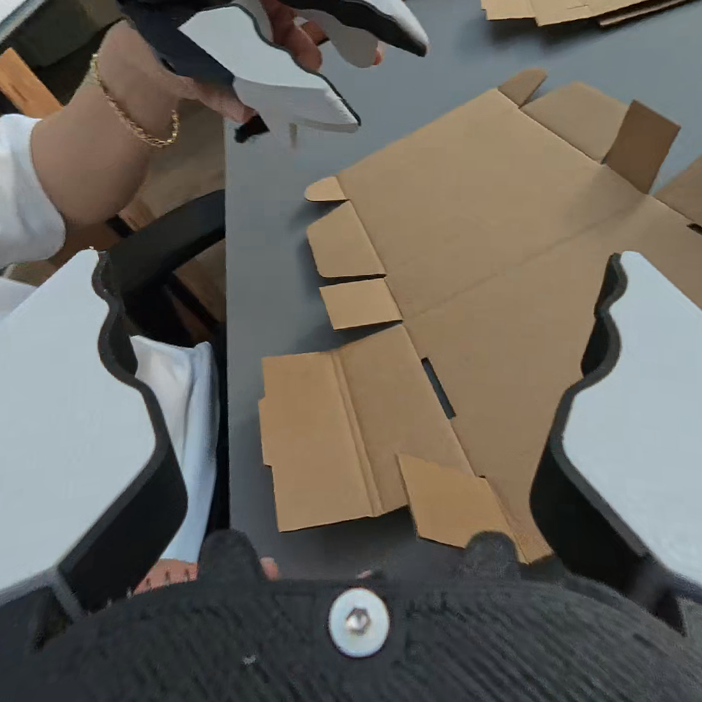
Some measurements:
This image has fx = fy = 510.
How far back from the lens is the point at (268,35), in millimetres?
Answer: Approximately 248 millimetres.
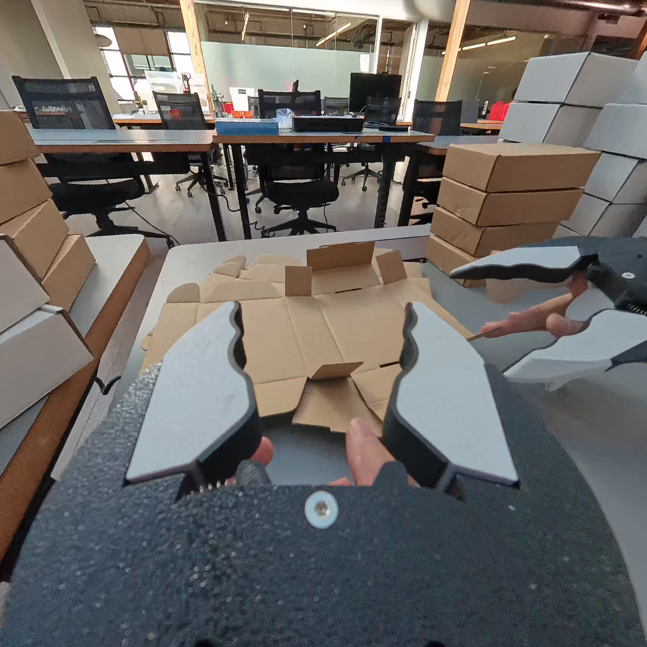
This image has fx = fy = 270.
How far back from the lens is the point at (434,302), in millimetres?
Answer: Approximately 360 millimetres.
